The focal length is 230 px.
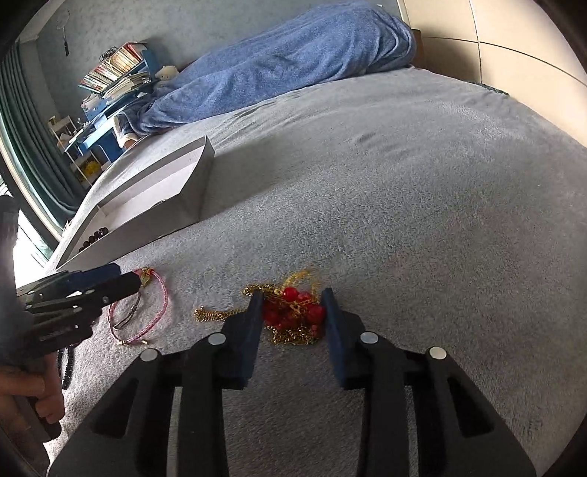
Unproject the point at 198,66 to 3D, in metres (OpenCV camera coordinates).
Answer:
(-0.497, -0.907, 0.867)

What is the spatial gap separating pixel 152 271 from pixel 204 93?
0.912m

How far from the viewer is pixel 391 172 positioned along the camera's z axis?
0.185 meters

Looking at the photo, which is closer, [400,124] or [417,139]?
[417,139]

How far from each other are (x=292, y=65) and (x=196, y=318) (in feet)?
2.946

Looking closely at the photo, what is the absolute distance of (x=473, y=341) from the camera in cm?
7.6

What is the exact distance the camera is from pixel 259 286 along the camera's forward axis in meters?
0.139

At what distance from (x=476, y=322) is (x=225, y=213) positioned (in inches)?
8.47

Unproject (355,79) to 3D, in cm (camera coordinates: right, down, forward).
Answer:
(20.4, -52.1, 59.2)

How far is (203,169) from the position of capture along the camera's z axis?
0.862ft

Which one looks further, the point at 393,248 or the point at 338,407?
the point at 393,248

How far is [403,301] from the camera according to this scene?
0.106 meters

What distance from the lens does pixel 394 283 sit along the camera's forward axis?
0.377ft

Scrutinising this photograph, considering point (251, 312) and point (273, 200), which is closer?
point (251, 312)

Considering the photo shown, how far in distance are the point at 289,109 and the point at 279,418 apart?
0.509m

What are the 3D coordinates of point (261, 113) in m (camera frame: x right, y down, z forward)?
(-0.075, -0.296, 0.478)

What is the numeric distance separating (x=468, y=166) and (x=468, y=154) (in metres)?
0.029

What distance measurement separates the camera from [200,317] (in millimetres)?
134

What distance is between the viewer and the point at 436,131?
22.2cm

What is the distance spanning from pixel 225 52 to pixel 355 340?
1257 millimetres

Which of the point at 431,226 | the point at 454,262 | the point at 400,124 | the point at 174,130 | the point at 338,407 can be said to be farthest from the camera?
the point at 174,130

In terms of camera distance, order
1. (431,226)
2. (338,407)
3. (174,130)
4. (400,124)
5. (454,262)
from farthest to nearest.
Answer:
(174,130) → (400,124) → (431,226) → (454,262) → (338,407)

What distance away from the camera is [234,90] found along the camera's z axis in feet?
2.422
